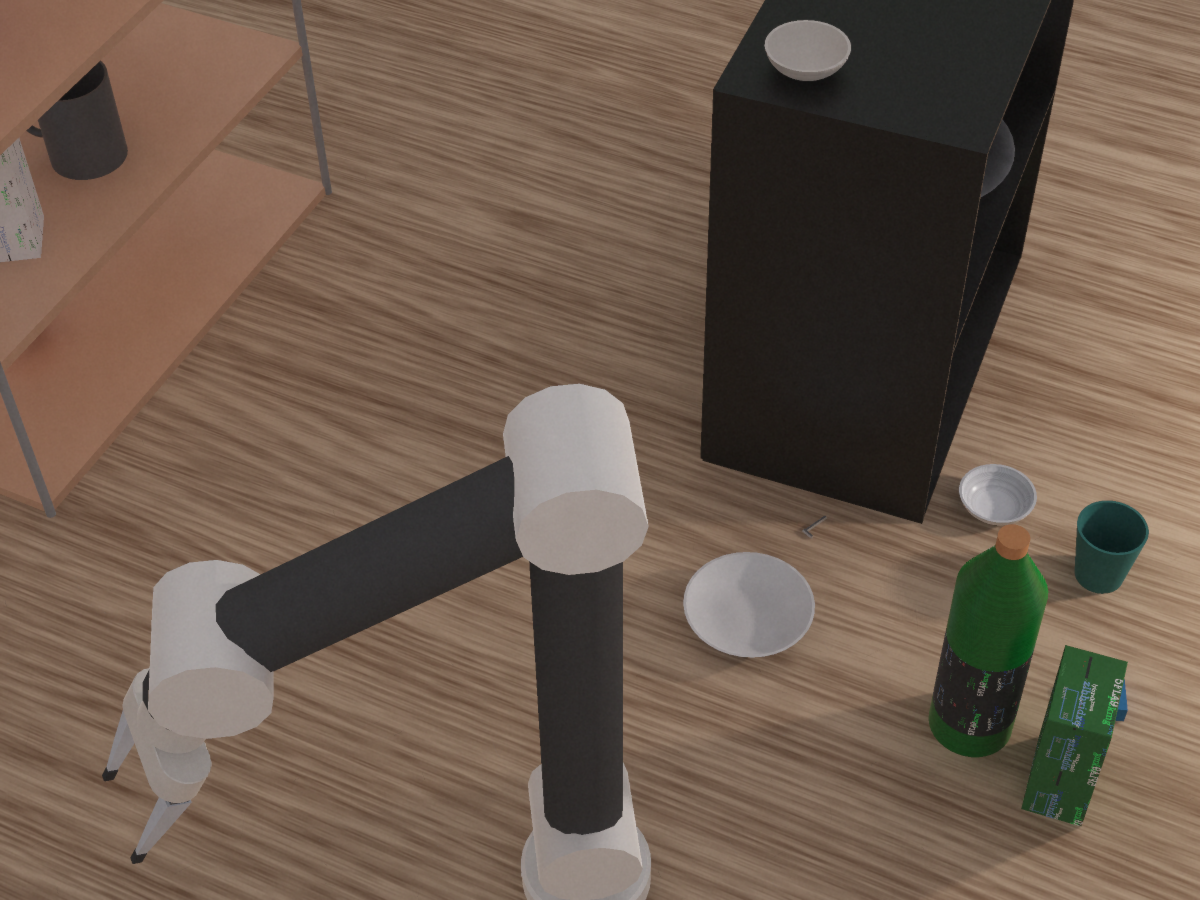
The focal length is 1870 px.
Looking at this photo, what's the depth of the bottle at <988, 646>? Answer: 5.9 feet
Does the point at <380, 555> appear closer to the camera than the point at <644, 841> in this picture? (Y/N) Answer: Y
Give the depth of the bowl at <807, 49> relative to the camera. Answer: 6.1 feet
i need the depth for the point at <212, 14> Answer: 9.3 feet
